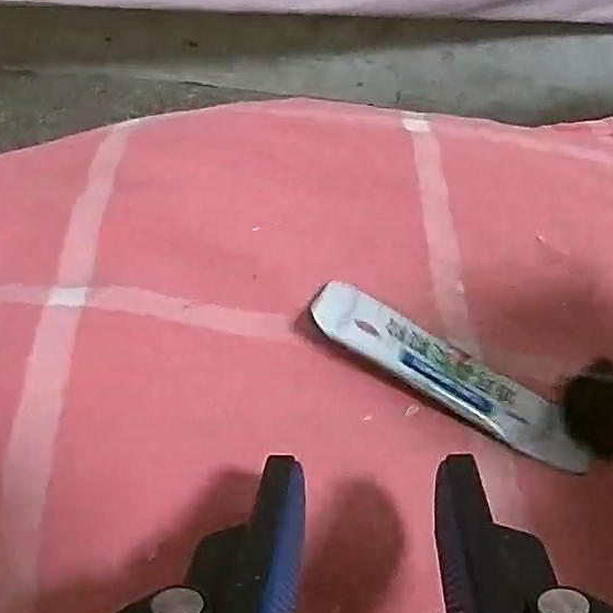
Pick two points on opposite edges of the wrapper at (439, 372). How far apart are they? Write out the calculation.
Actual size ≈ 8.3 cm
Opposite edges: (313, 298), (590, 460)
Size in the image = √((590 − 313)² + (460 − 298)²) = 321 px
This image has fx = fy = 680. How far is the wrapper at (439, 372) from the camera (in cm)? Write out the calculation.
Distance from the camera = focal length × actual size / size in the image = 680 × 8.3 / 321 = 17.6 cm
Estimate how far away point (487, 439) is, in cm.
16.3
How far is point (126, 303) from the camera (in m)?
0.159
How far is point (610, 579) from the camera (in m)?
0.139
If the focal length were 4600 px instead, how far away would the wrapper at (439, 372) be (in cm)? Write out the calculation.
Distance from the camera = focal length × actual size / size in the image = 4600 × 8.3 / 321 = 118.9 cm
